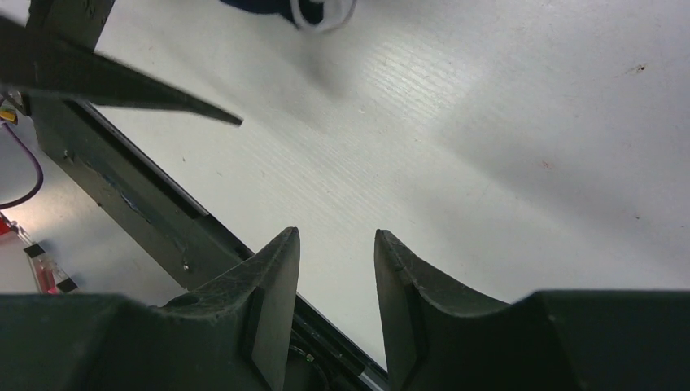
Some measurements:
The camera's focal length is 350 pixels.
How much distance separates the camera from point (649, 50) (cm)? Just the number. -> 13.9
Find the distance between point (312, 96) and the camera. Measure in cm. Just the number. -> 23.5
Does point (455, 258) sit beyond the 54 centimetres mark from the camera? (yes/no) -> no
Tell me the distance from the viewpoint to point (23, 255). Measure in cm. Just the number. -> 82.2
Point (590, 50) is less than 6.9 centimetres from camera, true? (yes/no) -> no
